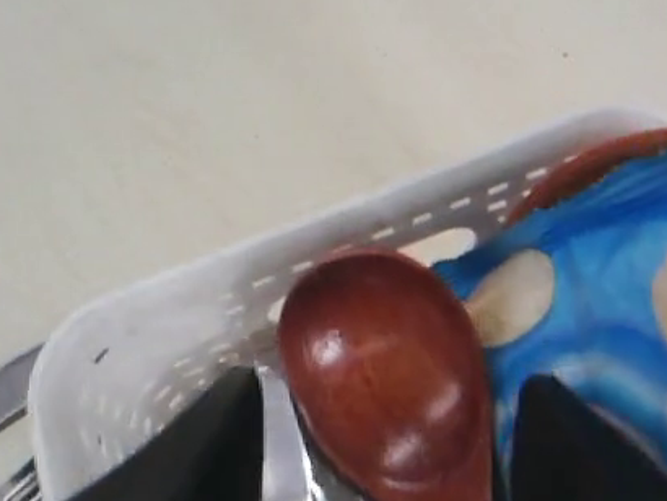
More than 42 cm between the camera and pixel (218,290)?
Answer: No
I'd like to know the distance between the reddish-brown spoon at pixel (394,389) and pixel (539,114). A rough figure will do.
Answer: 15 cm
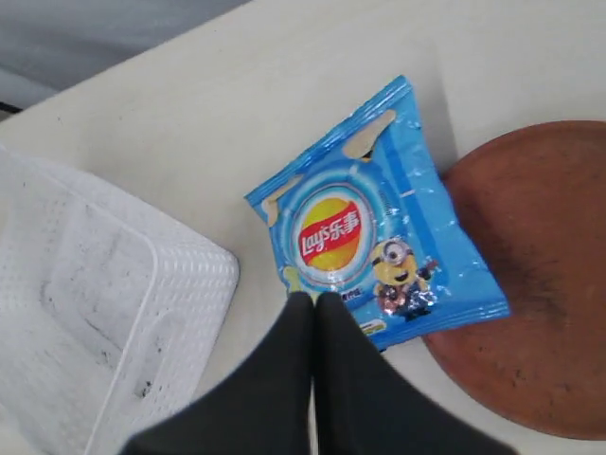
More than 40 cm between the camera and the bag at pixel (371,221)?
Answer: No
I'd like to know the distance between the bag at pixel (371,221) and pixel (263,318). A rough figure will do.
Answer: 11 cm
